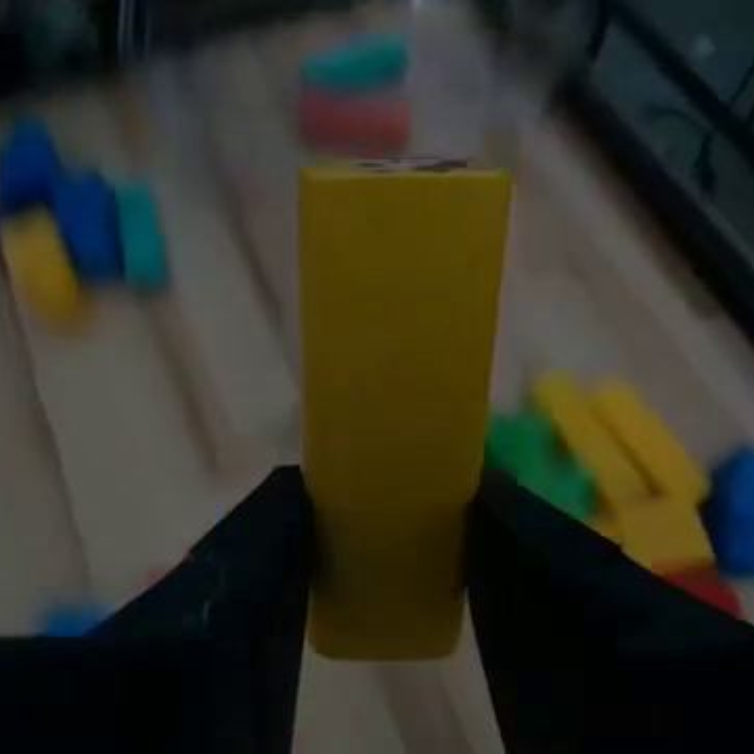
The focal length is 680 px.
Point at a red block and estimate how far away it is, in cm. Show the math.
Location: (350, 124)
Edge pixels: (299, 119), (408, 125)
Apparent size = √((408 - 299)² + (125 - 119)²) = 109 px
Real size ≈ 7.4 cm
Distance = focal length · real size / apparent size = 680 · 7.4 / 109 = 46.2 cm
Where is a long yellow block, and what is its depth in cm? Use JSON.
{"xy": [403, 218], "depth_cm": 7.7}
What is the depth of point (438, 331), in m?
0.083
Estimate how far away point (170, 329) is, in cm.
40.4
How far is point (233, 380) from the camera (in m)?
0.389
